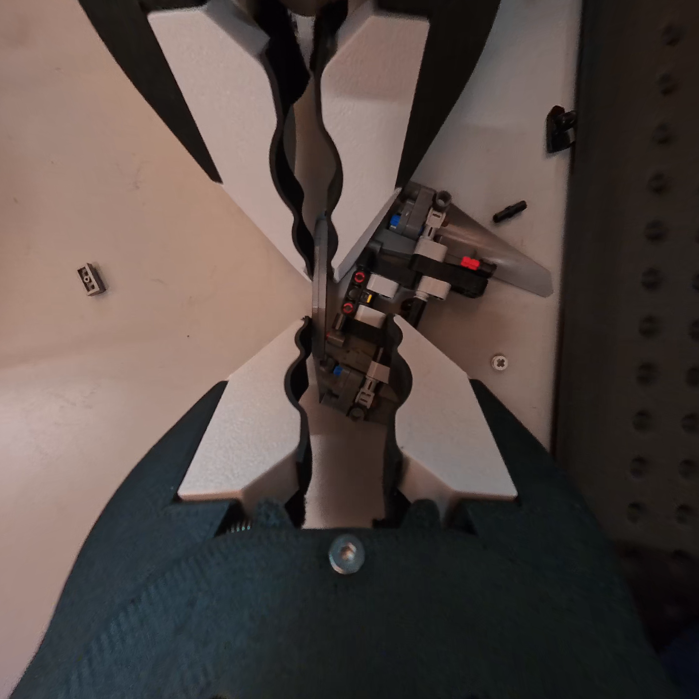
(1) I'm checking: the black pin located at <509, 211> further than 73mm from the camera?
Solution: Yes
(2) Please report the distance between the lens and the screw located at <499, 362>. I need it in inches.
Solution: 6.3in
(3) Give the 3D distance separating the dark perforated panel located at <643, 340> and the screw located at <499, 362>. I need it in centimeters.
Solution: 6.0cm
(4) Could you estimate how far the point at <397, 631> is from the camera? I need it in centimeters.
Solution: 4.1cm
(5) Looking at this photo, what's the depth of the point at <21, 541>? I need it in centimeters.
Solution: 16.8cm
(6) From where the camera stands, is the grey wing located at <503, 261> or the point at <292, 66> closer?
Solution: The point at <292, 66>
